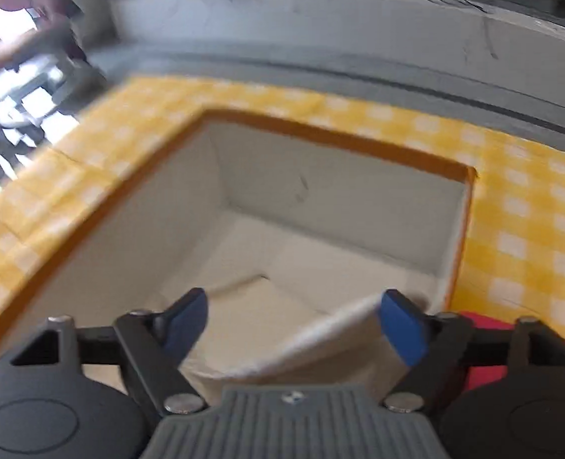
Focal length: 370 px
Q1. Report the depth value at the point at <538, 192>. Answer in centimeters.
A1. 32.9 centimeters.

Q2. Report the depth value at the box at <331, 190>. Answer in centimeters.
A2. 27.1 centimeters.

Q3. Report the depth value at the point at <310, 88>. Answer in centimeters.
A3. 128.8 centimeters.

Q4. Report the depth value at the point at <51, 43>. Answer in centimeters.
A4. 115.6 centimeters.

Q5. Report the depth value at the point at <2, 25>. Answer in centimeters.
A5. 145.7 centimeters.

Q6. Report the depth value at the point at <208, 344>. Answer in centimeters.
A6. 25.5 centimeters.

